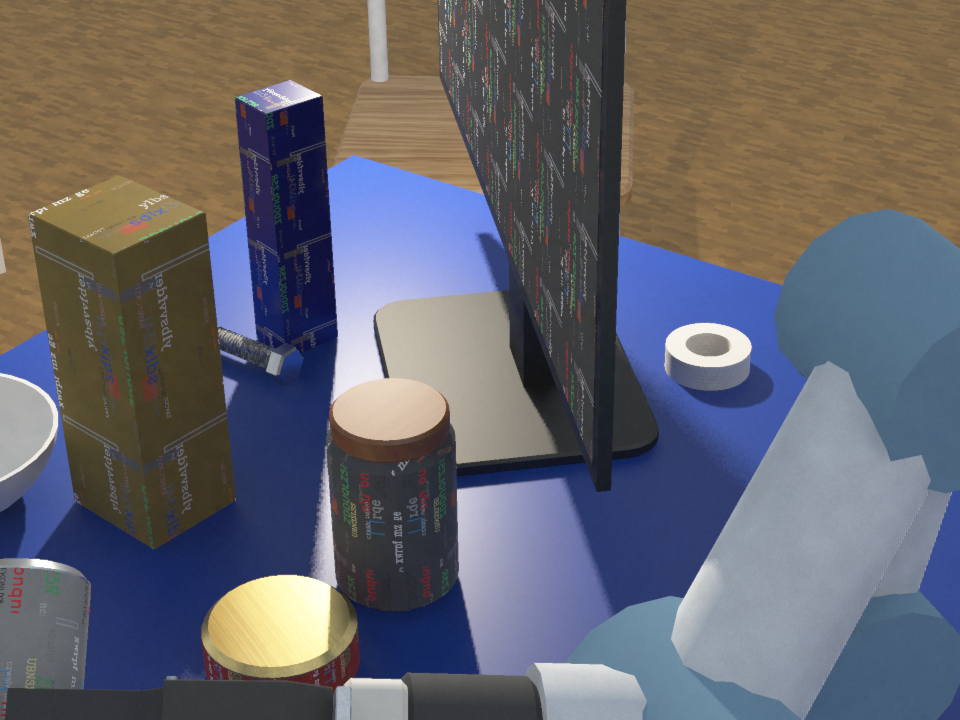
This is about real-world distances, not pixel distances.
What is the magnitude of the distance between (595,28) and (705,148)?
9.609 feet

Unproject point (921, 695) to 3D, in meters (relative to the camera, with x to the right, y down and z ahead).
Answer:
(0.205, 0.156, 0.828)

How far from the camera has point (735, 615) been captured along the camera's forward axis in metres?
0.737

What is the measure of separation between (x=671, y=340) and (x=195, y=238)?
379 millimetres

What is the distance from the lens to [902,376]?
724 millimetres

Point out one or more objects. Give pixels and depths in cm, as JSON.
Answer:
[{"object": "jar", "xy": [393, 494], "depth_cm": 97.9}]

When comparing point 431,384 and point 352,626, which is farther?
point 431,384

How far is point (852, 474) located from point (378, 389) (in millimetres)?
343

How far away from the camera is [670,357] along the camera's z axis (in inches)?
48.57

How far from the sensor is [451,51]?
133.6 centimetres

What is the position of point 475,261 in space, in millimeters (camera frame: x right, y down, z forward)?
(-4, -77, 1389)

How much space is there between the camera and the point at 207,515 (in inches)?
43.61

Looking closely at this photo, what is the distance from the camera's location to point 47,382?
1.247m

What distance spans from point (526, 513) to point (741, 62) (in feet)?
10.350

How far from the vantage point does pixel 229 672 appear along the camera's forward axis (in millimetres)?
944

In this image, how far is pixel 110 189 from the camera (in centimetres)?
104.3

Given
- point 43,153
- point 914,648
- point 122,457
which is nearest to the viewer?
point 914,648

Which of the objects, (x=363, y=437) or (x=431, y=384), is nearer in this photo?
(x=363, y=437)
